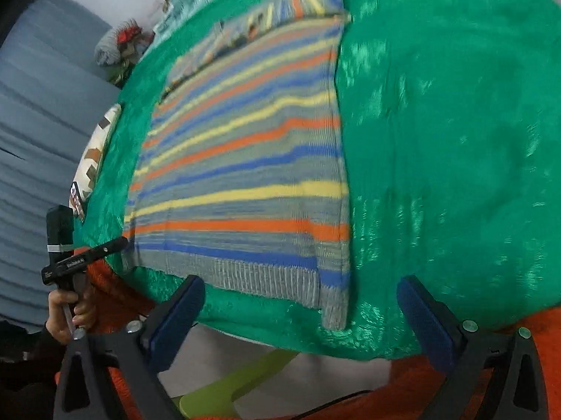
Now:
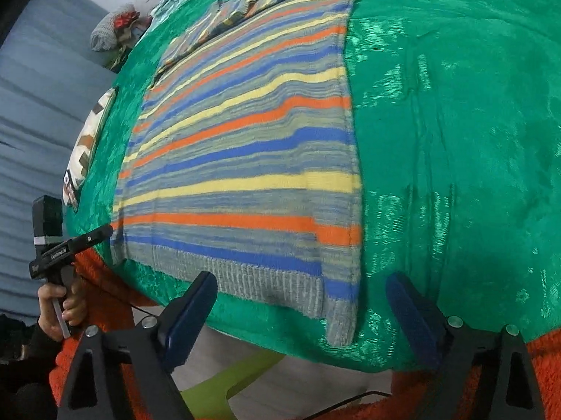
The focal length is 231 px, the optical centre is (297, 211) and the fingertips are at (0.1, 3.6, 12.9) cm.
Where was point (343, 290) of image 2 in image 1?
[335, 279]
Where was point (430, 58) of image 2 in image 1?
[409, 78]
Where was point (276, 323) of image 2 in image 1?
[278, 316]
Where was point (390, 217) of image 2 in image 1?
[374, 217]
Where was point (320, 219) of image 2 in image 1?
[315, 221]
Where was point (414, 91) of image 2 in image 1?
[395, 108]
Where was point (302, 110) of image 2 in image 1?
[299, 130]
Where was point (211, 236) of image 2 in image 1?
[221, 239]
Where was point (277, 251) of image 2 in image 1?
[279, 250]
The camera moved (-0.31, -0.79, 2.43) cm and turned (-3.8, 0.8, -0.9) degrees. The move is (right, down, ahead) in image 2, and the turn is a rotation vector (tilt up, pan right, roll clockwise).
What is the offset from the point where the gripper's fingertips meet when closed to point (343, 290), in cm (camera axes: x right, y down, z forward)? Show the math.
Same point in image 1: (335, 279)
Lens distortion: small
Without the rotation = (335, 279) rotated by (3.8, -0.8, 0.9) degrees = (330, 263)
Shift in y = 263 - 290 = -27 px
Pixels from centre = 263 - 211 = 52 px
Depth = (focal length * move down - pixels from centre * move ahead) / shift = (231 * (-0.79) - 52 * 2.43) / (-27) = (-182.49 - 126.36) / (-27) = -308.85 / (-27) = 11.4 cm
Right of the camera ≈ 2.4 cm
Down from the camera ≈ 4.1 cm
Offset = (right, down, depth) - fingertips = (2.4, 4.1, 11.4) - (0.1, 3.6, 12.9) = (2.3, 0.5, -1.5) cm
Would the fingertips close on that exact spot? maybe
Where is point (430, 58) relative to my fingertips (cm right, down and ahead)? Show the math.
Same point in image 1: (409, 78)
Lens distortion: too large to triangulate
Depth ≈ 11.2 cm
Right of the camera ≈ 9.1 cm
Down from the camera ≈ -10.5 cm
Offset = (right, down, depth) - fingertips = (9.1, -10.5, 11.2) - (0.1, 3.6, 12.9) = (9.0, -14.1, -1.7) cm
Would the fingertips close on that exact spot? no
